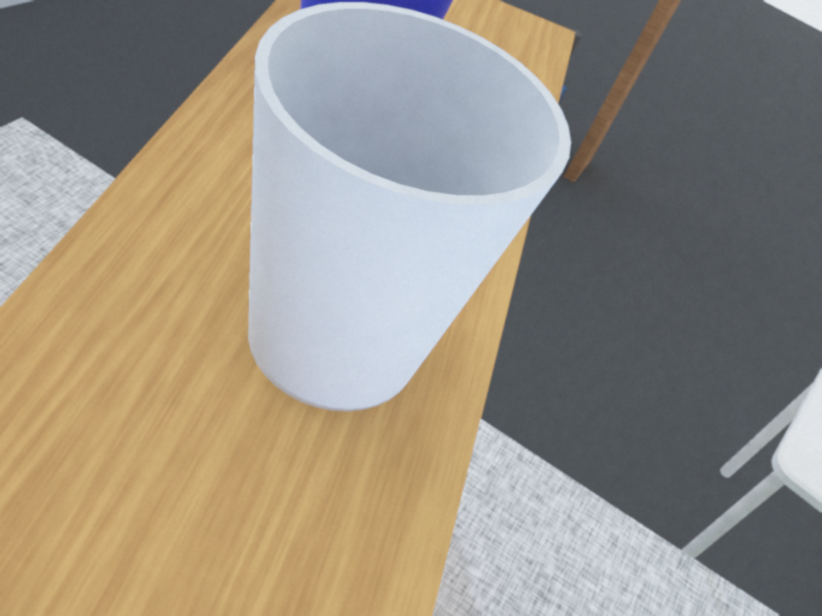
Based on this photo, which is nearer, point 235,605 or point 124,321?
point 235,605

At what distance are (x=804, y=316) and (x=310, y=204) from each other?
2.700m

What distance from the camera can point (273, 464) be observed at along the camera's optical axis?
24.1 cm

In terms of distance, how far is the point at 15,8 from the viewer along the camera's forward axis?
97.44 inches

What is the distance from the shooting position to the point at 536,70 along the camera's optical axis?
1.448 feet

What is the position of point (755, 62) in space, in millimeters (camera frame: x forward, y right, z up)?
(3771, 1579, 1128)

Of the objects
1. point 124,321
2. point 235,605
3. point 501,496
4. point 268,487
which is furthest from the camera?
point 501,496

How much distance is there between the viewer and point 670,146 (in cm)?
304.1

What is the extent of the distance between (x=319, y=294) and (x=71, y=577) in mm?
93

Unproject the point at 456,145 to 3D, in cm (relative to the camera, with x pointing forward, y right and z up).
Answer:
(25.1, 1.4, 5.0)

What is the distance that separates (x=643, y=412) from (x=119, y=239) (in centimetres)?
197.9

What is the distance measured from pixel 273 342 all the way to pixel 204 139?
121 mm

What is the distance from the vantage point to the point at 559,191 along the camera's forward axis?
8.703 ft

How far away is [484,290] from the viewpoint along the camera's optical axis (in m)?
0.316

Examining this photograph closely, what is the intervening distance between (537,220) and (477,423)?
2.295 metres

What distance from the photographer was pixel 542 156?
21.9cm

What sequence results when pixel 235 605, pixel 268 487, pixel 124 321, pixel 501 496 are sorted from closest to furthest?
pixel 235 605 → pixel 268 487 → pixel 124 321 → pixel 501 496

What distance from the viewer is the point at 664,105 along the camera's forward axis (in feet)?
10.635

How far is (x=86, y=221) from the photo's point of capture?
0.282 metres

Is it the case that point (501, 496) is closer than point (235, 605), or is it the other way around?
point (235, 605)

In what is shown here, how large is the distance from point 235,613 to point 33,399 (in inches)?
3.31

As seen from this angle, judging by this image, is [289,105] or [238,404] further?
[238,404]

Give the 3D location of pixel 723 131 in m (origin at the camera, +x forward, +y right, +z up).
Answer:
(3.241, 1.232, 0.696)
